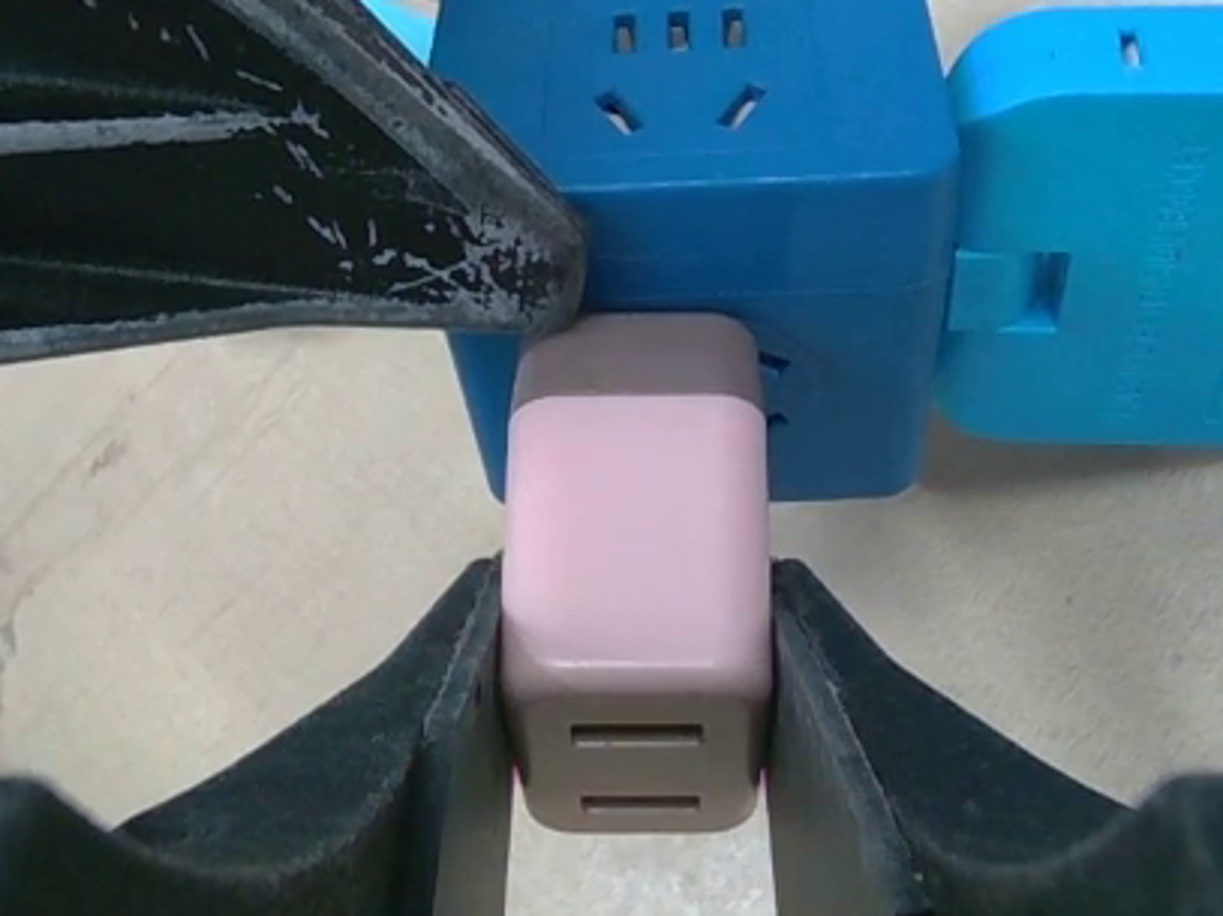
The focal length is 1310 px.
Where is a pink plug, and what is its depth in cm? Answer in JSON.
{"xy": [638, 620], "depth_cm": 11.9}
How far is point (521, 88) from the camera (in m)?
0.147
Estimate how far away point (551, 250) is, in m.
0.130
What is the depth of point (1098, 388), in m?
0.173
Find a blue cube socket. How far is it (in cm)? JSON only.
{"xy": [683, 40], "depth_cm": 15.2}
